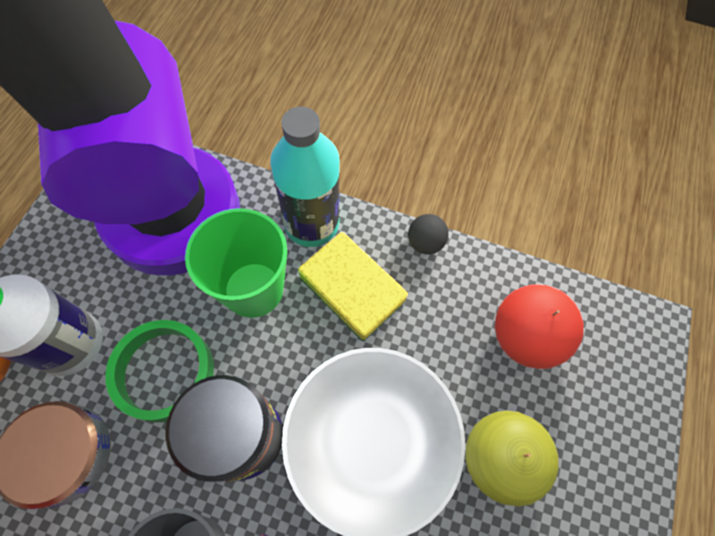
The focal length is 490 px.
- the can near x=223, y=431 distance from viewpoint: 35 centimeters
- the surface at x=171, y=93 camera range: 39 centimeters
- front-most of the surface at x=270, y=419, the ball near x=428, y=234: the surface at x=270, y=419
